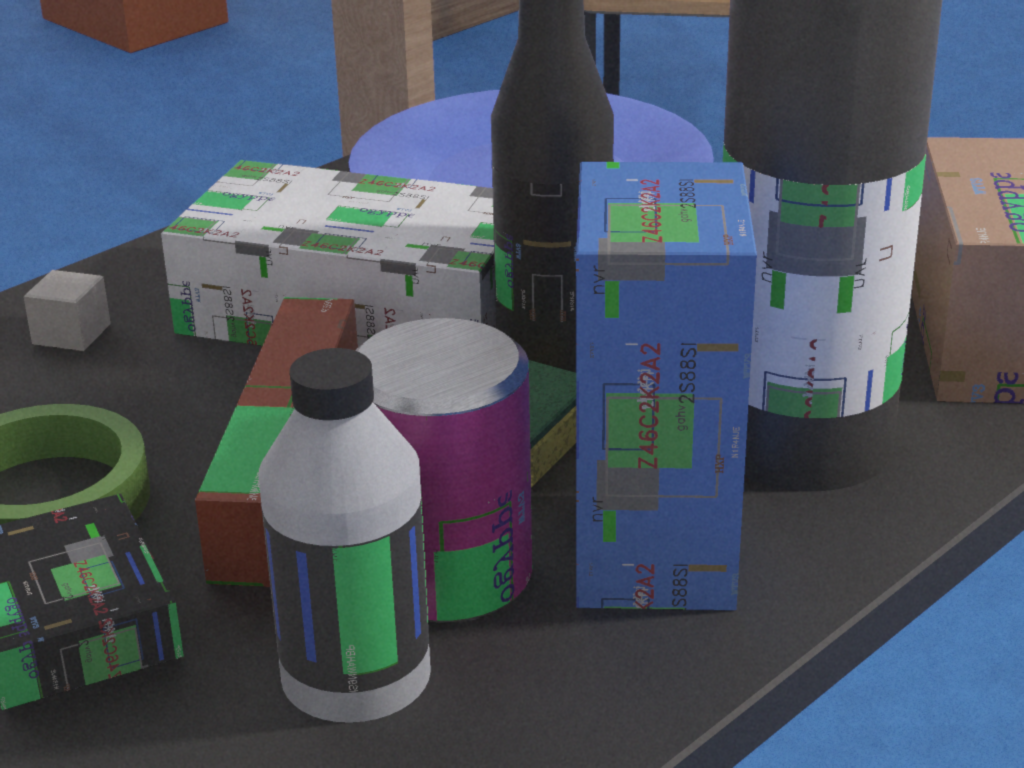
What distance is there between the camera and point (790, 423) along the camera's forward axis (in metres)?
0.80

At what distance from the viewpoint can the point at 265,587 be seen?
2.501 feet

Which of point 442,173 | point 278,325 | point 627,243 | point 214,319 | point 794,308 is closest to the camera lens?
point 627,243

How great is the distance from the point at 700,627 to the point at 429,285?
252 millimetres

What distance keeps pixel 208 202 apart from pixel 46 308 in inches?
4.08

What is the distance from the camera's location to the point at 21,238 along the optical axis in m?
2.90

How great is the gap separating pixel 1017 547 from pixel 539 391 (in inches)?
55.72

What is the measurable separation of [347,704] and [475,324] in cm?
16.5

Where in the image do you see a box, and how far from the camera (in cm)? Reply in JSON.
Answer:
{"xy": [329, 250], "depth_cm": 90.5}

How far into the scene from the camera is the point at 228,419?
88.2 cm

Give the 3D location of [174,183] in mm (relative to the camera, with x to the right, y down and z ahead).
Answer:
(-591, -351, 3082)

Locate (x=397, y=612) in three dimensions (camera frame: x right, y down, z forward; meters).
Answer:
(-0.044, 0.087, 0.669)

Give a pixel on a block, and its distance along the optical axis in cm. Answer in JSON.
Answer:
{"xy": [67, 310], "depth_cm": 93.2}

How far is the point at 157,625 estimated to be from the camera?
70.9cm

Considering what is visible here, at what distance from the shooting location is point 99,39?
12.175ft

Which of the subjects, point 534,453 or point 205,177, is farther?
point 205,177

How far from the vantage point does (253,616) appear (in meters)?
0.74

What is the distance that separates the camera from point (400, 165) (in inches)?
44.22

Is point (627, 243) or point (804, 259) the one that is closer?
point (627, 243)
